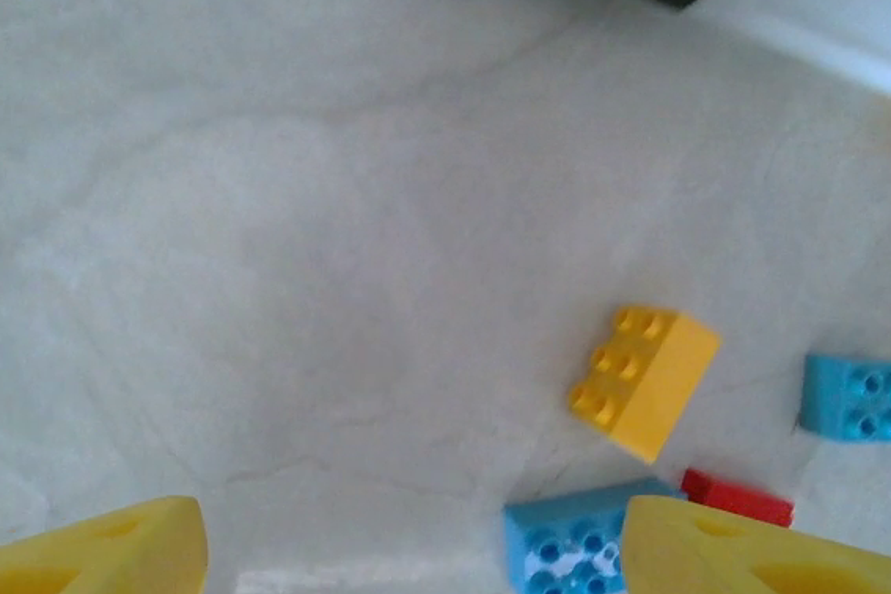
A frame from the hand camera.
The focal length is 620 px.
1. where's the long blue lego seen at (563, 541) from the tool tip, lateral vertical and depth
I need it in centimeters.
Right by 5.2 cm; down by 9.6 cm; forward by 8.4 cm.
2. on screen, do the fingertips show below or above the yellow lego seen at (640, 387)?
Below.
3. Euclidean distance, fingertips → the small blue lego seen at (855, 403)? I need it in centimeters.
21.8 cm.
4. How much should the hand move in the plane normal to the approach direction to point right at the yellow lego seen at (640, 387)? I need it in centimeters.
Right by 7.5 cm; down by 4.3 cm.
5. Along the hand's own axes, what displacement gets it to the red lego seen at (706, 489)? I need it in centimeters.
Right by 11.1 cm; down by 9.3 cm; forward by 10.6 cm.
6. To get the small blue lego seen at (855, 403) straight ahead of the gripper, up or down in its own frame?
Down.
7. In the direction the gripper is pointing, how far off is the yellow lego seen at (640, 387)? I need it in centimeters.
10.0 cm.
